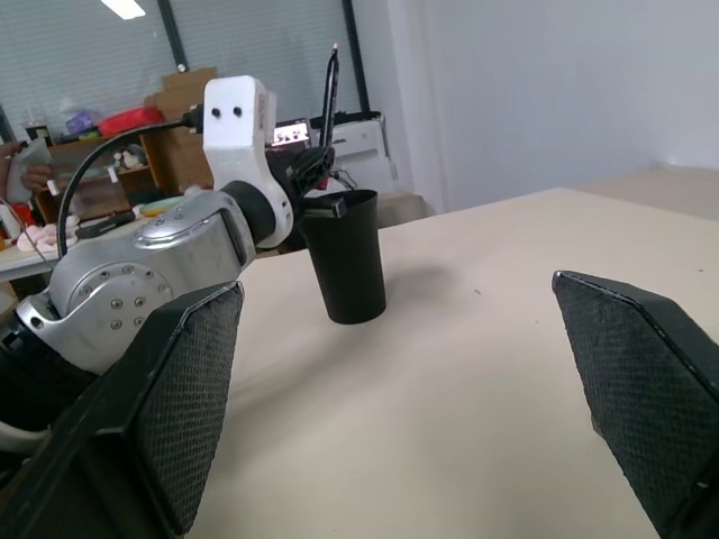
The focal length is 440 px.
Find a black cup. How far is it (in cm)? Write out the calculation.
Location: (346, 258)
Endpoints: (312, 260), (380, 254)
Span in pixels = sqrt((380 - 312)^2 + (260 - 254)^2) = 68 px
Real span: about 6.2 cm
Depth = focal length * real span / span in pixels = 440 * 6.2 / 68 = 40.1 cm
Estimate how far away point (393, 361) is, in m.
0.344
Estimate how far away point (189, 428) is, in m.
0.070
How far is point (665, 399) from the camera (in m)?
0.065
